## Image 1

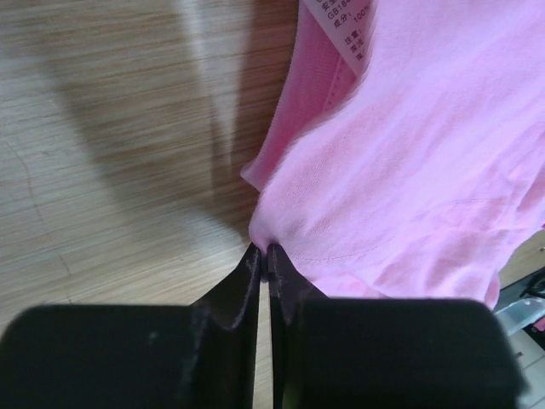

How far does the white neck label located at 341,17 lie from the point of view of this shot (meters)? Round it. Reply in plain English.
The photo places the white neck label located at 341,17 at a depth of 0.09 meters.
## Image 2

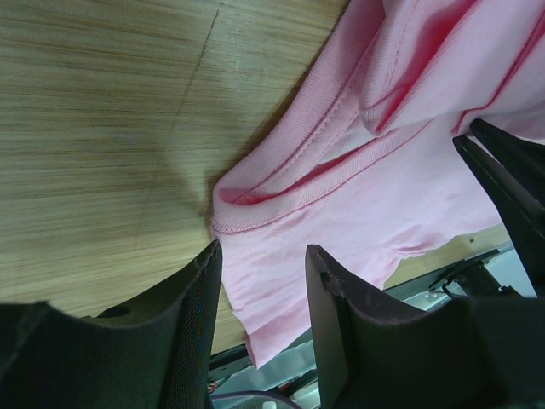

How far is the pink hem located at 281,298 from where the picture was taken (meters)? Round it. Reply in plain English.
From the lens, the pink hem located at 281,298 is about 0.27 meters away.
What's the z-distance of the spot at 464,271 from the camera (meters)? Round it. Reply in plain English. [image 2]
The spot at 464,271 appears at a camera distance of 0.67 meters.
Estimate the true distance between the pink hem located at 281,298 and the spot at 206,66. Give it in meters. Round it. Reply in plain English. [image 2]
The straight-line distance between the pink hem located at 281,298 and the spot at 206,66 is 0.21 meters.
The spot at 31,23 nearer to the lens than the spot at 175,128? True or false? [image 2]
true
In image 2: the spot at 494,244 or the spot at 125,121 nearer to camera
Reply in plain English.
Depth-wise, of the spot at 494,244 and the spot at 125,121, the nearer is the spot at 125,121.
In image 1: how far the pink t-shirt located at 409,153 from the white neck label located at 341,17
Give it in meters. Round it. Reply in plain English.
The Euclidean distance from the pink t-shirt located at 409,153 to the white neck label located at 341,17 measures 0.07 meters.
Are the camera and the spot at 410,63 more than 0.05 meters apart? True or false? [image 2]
true
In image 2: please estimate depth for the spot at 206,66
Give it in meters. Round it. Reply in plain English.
As far as I can tell, the spot at 206,66 is 0.09 meters from the camera.
